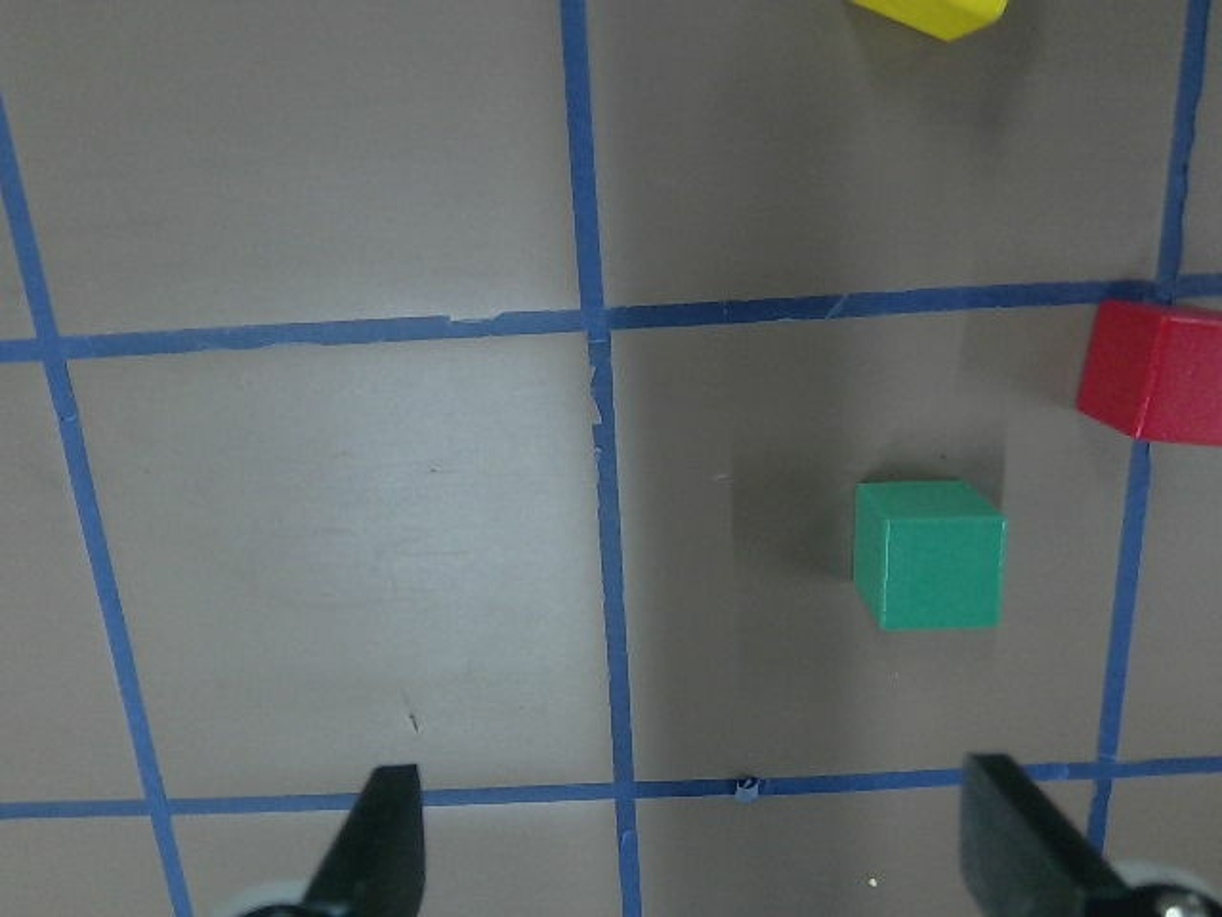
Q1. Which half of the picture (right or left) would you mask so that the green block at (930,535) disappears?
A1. right

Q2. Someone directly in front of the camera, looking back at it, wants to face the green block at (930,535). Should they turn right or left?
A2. left

